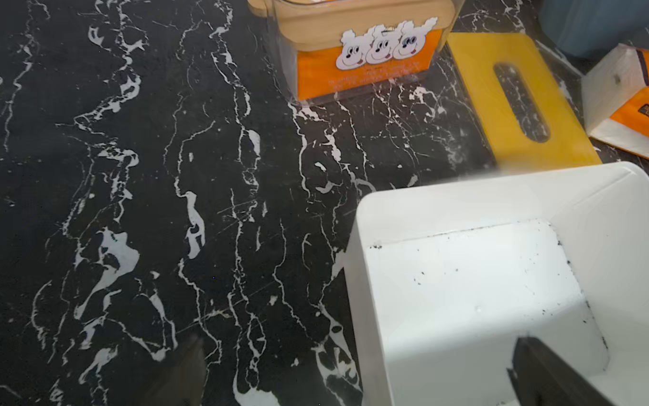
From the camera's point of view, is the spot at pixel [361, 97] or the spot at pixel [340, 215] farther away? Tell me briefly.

That's the spot at pixel [361, 97].

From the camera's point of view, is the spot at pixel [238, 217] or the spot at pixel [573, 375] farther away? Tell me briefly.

That's the spot at pixel [238, 217].

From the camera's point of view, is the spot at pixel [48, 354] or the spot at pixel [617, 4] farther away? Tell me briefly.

That's the spot at pixel [617, 4].

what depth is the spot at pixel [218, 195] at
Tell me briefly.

I'd estimate 27.1 cm.

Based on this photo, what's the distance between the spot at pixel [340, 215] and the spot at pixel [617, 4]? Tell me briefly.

Close to 37.0 cm.

